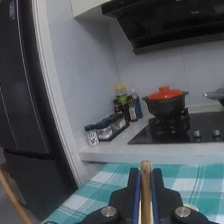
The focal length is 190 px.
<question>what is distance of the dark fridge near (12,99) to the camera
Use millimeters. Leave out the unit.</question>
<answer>1123</answer>
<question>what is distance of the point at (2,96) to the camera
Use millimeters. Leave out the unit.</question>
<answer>1200</answer>
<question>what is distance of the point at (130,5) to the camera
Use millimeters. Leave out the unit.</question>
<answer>842</answer>
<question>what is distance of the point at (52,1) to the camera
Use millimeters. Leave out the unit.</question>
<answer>865</answer>
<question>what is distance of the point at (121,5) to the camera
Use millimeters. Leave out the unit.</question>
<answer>844</answer>
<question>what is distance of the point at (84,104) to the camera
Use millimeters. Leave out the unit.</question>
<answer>1047</answer>
